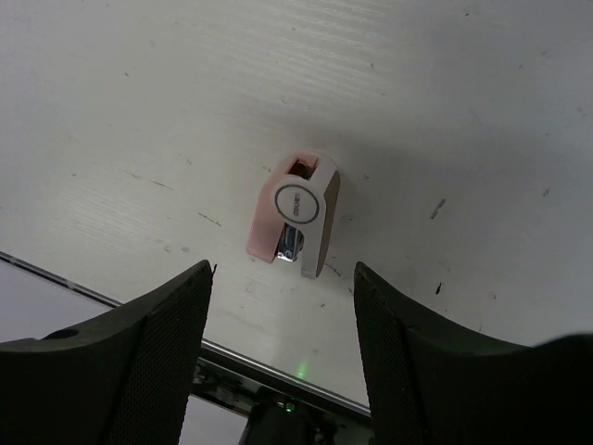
Measured from the camera, the farther of pixel (244, 237) and pixel (435, 214) is pixel (244, 237).
The distance between the lens and pixel (262, 377) is 32.5 cm.
The estimated distance from pixel (90, 66) to pixel (435, 214) is 18.7 cm.
